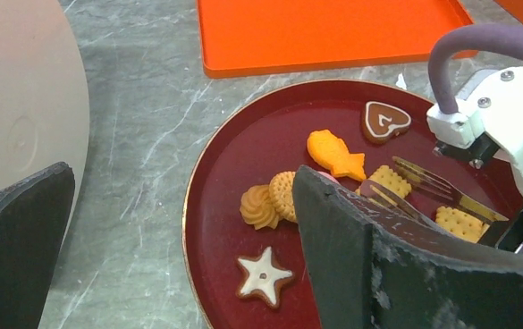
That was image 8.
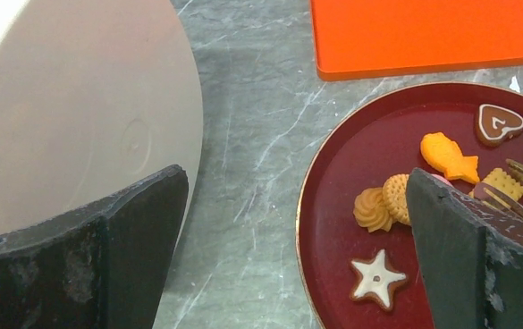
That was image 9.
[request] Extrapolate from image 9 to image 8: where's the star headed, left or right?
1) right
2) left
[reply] 2
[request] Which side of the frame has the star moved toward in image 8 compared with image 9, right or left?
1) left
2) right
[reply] 1
